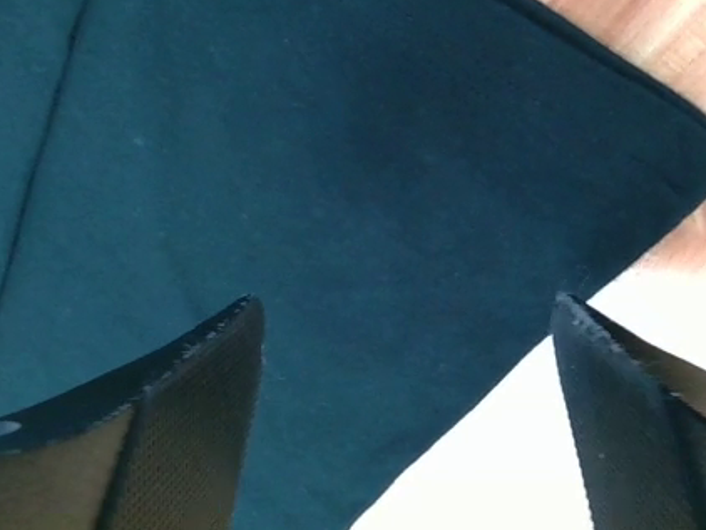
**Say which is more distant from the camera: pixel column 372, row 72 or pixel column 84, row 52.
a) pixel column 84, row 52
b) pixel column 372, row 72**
a)

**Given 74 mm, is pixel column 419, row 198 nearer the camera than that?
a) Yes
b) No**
b)

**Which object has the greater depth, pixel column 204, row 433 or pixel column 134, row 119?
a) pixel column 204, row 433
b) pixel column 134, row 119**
b)

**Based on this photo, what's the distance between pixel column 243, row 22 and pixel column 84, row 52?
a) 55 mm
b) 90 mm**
a)

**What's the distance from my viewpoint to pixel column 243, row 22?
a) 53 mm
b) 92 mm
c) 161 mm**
c)

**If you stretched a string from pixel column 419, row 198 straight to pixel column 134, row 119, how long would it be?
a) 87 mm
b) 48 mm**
a)

